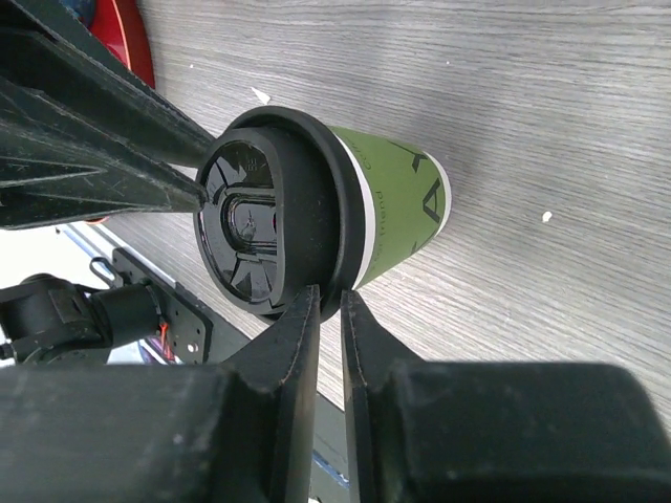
<question>11 cm: is the spot at pixel x=462, y=24 farther than that from the camera?</question>
<answer>yes</answer>
<question>Could you check if the spot at pixel x=76, y=52 is closer to the camera than 9 cm?</question>
<answer>no</answer>
<question>What distance is the spot at pixel x=436, y=456 from the camera at? Roughly is fine.</question>
<answer>approx. 3 cm</answer>
<question>Between the spot at pixel x=549, y=100 and the spot at pixel x=217, y=133, which is at greater depth?</question>
<answer>the spot at pixel x=217, y=133</answer>
